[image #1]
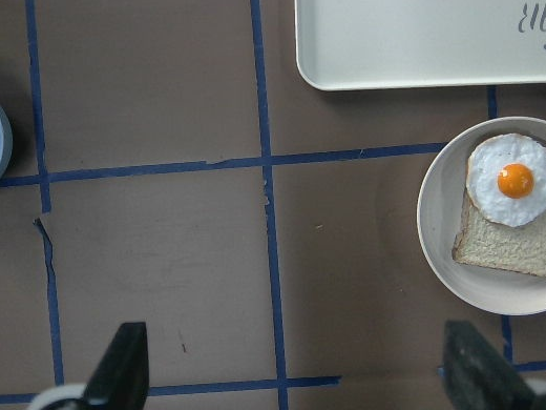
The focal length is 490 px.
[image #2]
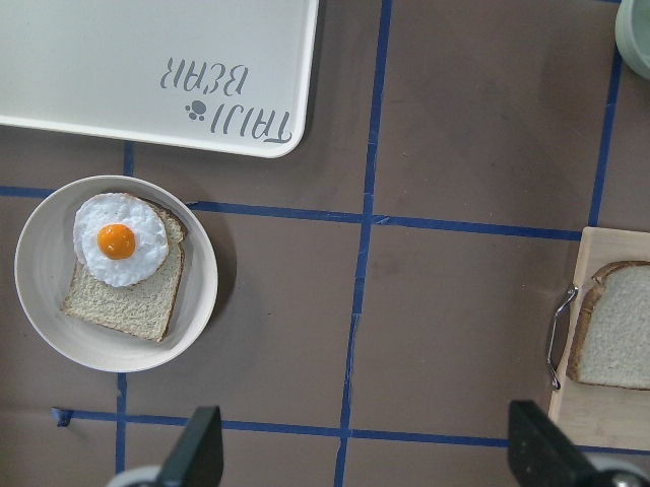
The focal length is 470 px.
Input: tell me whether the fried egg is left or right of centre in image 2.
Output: left
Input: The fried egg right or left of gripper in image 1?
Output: right
